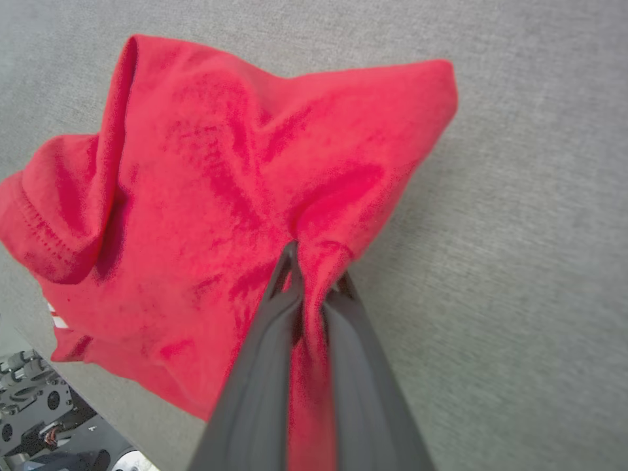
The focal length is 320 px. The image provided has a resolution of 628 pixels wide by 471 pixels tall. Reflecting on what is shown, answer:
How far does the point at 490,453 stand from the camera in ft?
0.398

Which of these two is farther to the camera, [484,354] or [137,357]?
[137,357]

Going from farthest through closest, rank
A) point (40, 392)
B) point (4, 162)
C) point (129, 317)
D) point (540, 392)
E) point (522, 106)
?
point (40, 392) → point (4, 162) → point (129, 317) → point (522, 106) → point (540, 392)

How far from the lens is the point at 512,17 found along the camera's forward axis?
0.498 feet

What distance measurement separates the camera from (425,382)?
0.131 m

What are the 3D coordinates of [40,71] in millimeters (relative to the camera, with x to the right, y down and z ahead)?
(-228, -137, 248)

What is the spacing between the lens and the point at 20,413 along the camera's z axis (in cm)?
41.9

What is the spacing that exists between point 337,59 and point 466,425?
182 millimetres

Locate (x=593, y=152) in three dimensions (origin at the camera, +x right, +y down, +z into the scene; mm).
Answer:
(115, -34, 129)

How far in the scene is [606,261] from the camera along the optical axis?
120mm

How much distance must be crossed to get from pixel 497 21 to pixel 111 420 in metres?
0.314

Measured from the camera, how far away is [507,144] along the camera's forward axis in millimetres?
138

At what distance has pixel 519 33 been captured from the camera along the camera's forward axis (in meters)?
0.149

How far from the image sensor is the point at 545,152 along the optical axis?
0.133 m

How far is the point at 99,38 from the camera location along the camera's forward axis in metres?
0.235

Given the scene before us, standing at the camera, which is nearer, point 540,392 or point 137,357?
point 540,392

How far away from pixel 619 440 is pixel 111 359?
23.5cm

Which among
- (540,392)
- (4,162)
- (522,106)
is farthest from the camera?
(4,162)

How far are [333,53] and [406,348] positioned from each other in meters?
0.154

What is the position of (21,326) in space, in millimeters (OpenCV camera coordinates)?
(-228, 71, 233)

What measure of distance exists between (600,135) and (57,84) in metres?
0.347

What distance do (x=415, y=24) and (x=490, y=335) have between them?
155 mm

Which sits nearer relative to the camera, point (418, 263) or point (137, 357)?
point (418, 263)
